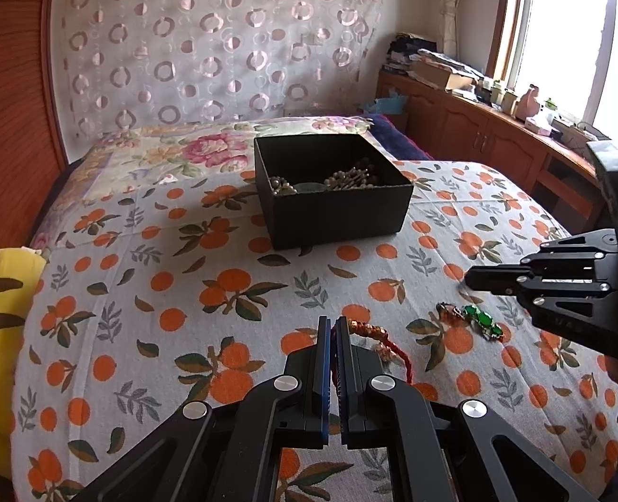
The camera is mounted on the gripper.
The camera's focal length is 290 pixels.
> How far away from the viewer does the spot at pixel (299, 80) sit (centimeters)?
187.6 cm
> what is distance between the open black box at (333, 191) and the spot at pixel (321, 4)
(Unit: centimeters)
209.1 cm
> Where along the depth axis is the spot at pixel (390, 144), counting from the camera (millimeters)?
1213 mm
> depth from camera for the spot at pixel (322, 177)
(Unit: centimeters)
34.7 cm
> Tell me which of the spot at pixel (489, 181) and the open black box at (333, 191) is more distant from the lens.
the spot at pixel (489, 181)
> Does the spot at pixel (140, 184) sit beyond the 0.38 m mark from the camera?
yep
